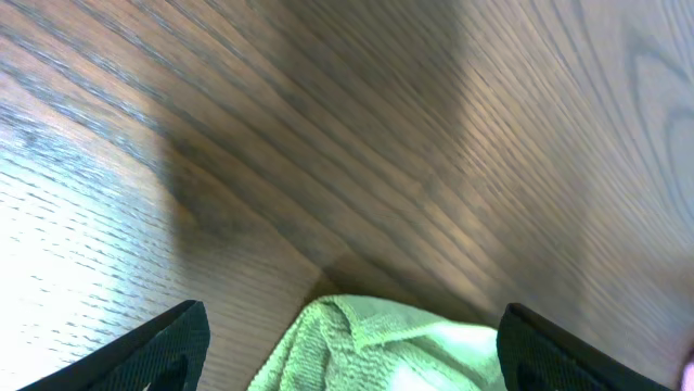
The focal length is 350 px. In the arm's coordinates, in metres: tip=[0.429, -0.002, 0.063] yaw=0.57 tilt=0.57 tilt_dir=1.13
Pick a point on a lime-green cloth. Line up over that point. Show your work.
Lime-green cloth: pixel (362, 342)
Spot straight below the gripper: (270, 246)
Offset right in the image ≈ 0.040 m
Offset up in the image ≈ -0.049 m
Image right, in the arm's axes = (cos(yaw), sin(yaw)) = (cos(0.57), sin(0.57)) = (0.842, 0.540)
Image up, in the arm's axes = (-sin(yaw), cos(yaw)) = (-0.540, 0.842)
Move = offset right × image right + offset up × image up = 0.040 × (0.842, 0.540) + (-0.049) × (-0.540, 0.842) = (0.060, -0.020) m
Target = tip + move = (0.429, -0.002) + (0.060, -0.020) = (0.489, -0.022) m
Distance to move = √(0.060² + (-0.020)²) = 0.063 m
Already lined up (within 0.02 m)? 0.063 ≥ 0.02, so no
